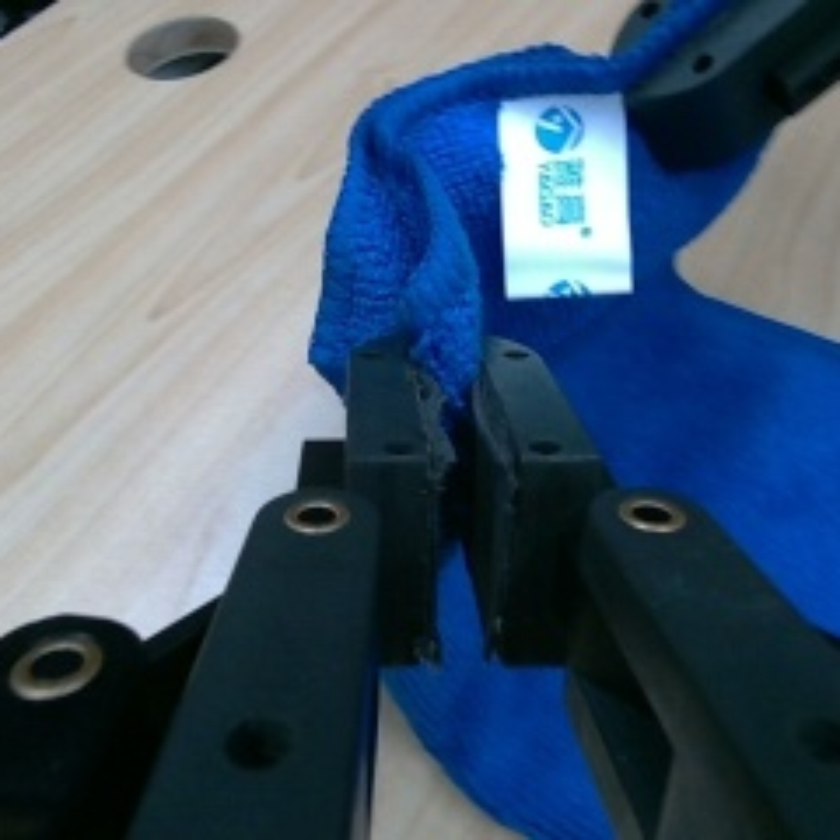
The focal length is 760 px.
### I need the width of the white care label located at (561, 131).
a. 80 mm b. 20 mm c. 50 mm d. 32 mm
b

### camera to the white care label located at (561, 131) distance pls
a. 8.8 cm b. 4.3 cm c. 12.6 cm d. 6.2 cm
c

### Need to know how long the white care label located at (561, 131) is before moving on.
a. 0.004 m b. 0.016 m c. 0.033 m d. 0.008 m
c

